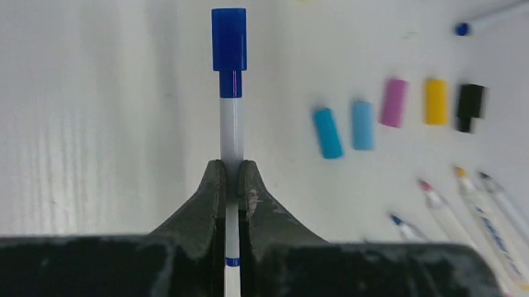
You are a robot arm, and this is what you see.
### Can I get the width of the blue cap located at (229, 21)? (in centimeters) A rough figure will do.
Roughly 1 centimeter.

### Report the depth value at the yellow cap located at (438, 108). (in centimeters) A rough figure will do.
Somewhere near 24 centimeters.

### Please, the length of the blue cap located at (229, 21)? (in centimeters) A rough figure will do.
close to 3 centimeters

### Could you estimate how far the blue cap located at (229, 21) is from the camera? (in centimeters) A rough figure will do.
The camera is 12 centimeters from the blue cap located at (229, 21).

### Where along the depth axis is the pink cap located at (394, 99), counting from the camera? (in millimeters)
The depth is 232 millimeters.

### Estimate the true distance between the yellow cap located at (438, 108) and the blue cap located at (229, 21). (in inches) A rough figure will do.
It's about 7 inches.

